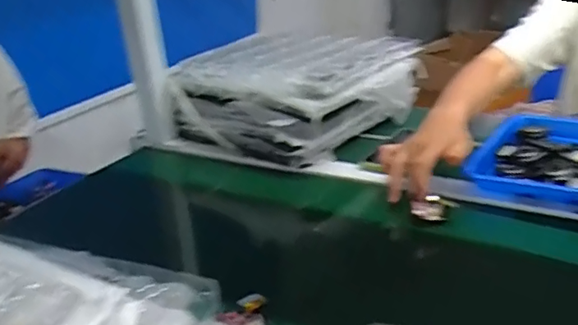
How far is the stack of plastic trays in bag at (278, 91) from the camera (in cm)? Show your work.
Edges: (167, 85), (416, 93)
Actual size: about 43.7 cm
Size in pixels = sqrt((416 - 167)^2 + (93 - 85)^2) = 249 px
Focal length: about 550 px
Depth = focal length * actual size / size in pixels = 550 * 43.7 / 249 = 96.5 cm
